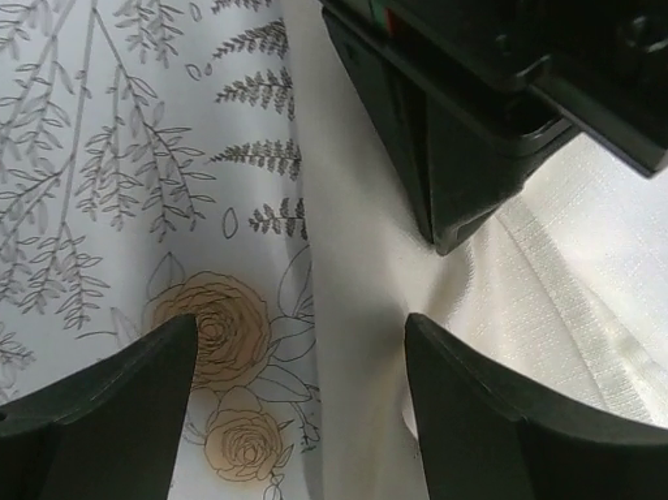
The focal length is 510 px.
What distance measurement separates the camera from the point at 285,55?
155 mm

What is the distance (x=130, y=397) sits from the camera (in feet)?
0.30

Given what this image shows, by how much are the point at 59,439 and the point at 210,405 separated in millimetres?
104

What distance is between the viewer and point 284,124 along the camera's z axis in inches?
6.20

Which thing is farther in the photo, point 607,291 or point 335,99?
point 607,291

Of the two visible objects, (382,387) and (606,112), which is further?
(382,387)

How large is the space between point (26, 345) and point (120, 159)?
65 mm

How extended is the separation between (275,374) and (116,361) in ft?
0.24

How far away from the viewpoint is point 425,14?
0.07 meters

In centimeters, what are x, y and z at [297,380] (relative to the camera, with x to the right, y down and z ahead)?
(-1.2, 4.4, 17.0)

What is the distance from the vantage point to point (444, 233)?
14.4cm

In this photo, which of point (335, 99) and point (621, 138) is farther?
point (335, 99)

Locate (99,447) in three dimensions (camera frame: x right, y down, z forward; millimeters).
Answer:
(-37, 31, 78)

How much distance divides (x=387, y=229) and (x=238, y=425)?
0.08 m

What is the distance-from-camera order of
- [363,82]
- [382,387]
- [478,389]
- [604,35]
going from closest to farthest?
[604,35] < [478,389] < [363,82] < [382,387]

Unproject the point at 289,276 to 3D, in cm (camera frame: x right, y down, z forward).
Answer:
(-1.4, 0.9, 16.4)

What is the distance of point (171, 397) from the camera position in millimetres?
120

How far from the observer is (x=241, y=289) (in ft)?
0.53

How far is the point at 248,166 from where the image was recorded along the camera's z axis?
157 mm

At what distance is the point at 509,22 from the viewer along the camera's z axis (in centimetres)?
7.0

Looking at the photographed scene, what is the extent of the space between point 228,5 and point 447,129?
89 mm

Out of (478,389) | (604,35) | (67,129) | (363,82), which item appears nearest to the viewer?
(604,35)

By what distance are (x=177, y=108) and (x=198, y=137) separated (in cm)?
1.0
